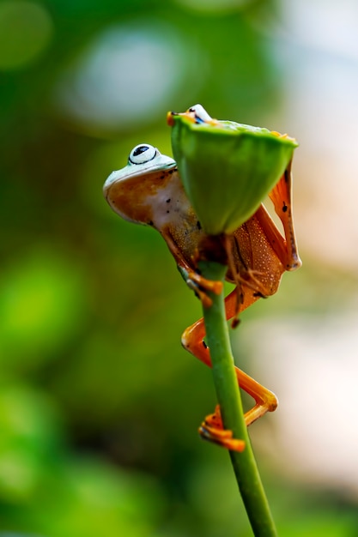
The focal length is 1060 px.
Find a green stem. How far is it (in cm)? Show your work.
Position in the image: (235, 407)
Opposite edges: (204, 261), (261, 536)
Size in the image = sqrt((261 - 204)^2 + (536 - 261)^2) = 281 px
True size ≈ 11.9 cm
Distance from the camera = focal length * true size / size in the image = 1060 * 11.9 / 281 = 44.9 cm
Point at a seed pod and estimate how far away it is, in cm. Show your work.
Position in the image: (226, 166)
Opposite edges: (176, 113), (260, 202)
Size in the image = sqrt((260 - 176)^2 + (202 - 113)^2) = 122 px
True size ≈ 5.3 cm
Distance from the camera = focal length * true size / size in the image = 1060 * 5.3 / 122 = 46.0 cm
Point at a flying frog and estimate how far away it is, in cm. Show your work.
Position in the image: (184, 235)
Opposite edges: (150, 145), (276, 405)
Size in the image = sqrt((276 - 150)^2 + (405 - 145)^2) = 289 px
True size ≈ 15.7 cm
Distance from the camera = focal length * true size / size in the image = 1060 * 15.7 / 289 = 57.6 cm
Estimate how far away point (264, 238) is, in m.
0.562
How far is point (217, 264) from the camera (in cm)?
47.4
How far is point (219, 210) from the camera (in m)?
0.461
